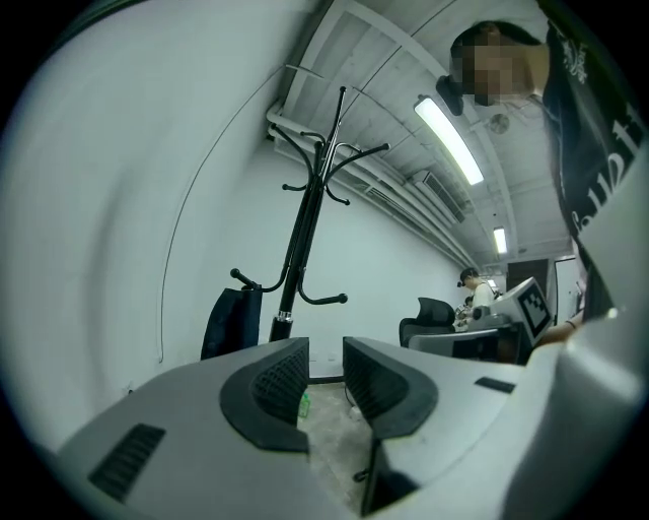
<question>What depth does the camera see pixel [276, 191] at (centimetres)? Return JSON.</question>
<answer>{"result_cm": 160.2}</answer>
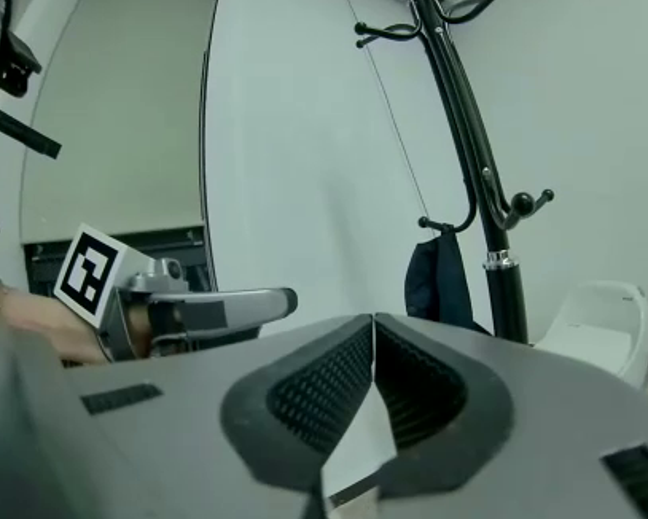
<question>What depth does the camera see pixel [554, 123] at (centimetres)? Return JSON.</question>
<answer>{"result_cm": 77.4}</answer>
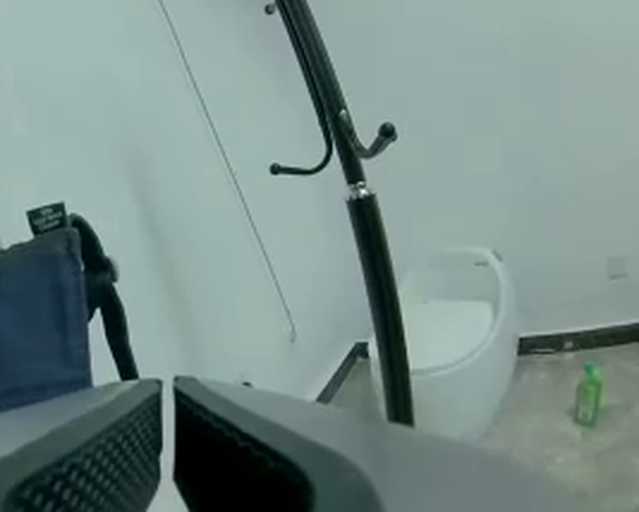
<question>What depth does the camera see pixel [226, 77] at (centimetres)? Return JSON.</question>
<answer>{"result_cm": 132.5}</answer>
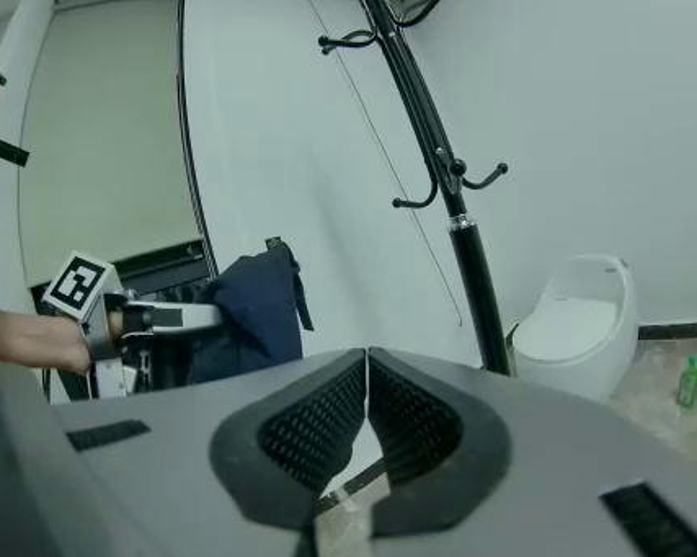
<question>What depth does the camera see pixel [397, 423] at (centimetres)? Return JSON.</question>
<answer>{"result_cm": 9.2}</answer>
